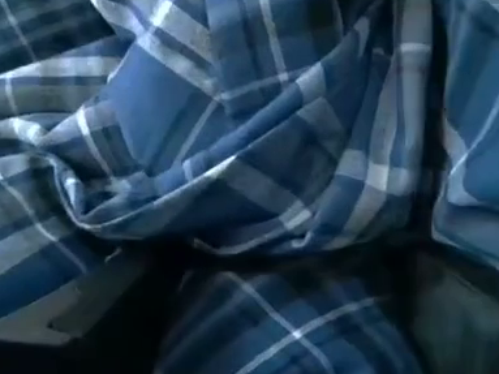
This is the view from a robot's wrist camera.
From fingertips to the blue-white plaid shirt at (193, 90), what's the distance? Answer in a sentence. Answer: Measured at the fingertips, my distance to the blue-white plaid shirt at (193, 90) is 4.9cm.
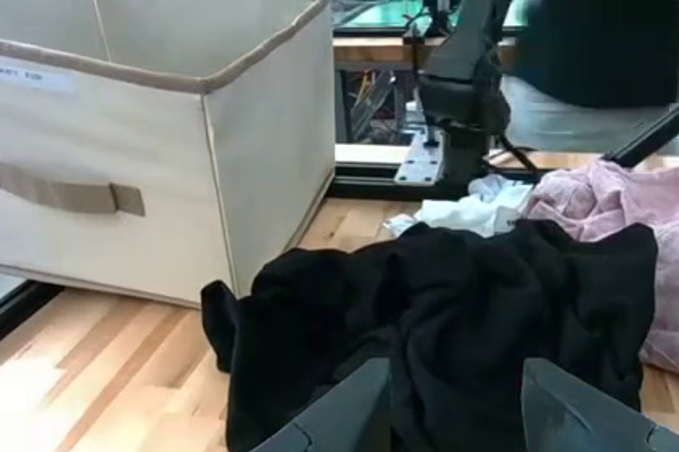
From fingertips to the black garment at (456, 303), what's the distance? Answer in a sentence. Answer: Measured at the fingertips, my distance to the black garment at (456, 303) is 24.2cm.
